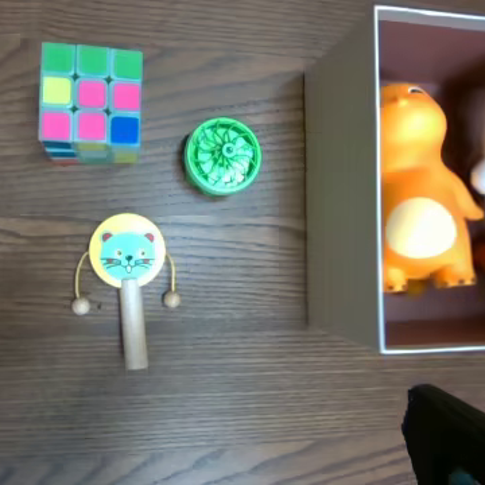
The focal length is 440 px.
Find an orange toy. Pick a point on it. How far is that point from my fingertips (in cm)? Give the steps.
Where the fingertips would meet: pixel (190, 398), depth ≈ 9.5 cm
Orange toy: pixel (427, 202), depth ≈ 26.8 cm
Ahead = object depth - fingertip depth = 26.8 - 9.5 = 17.3 cm
Right of the fingertips ≈ 14.4 cm
Down from the fingertips ≈ -5.9 cm
Distance = sqrt(ahead^2 + right^2 + down^2) = sqrt(17.3^2 + 14.4^2 + (-5.9)^2) = 23.3 cm
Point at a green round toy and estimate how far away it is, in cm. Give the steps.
Position in the image: (224, 148)
Opposite edges: (185, 156), (262, 156)
Apparent size = 262 - 185 = 77 px
Real size ≈ 5.2 cm
Depth = focal length * real size / apparent size = 440 * 5.2 / 77 = 29.7 cm
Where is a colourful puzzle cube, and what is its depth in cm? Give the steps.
Position in the image: (89, 134)
Opposite edges: (88, 164), (92, 45)
Apparent size = sqrt((92 - 88)^2 + (164 - 45)^2) = 119 px
Real size ≈ 7.2 cm
Depth = focal length * real size / apparent size = 440 * 7.2 / 119 = 26.6 cm
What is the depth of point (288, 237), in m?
0.326
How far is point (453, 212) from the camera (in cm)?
27.3
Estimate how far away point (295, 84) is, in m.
0.331
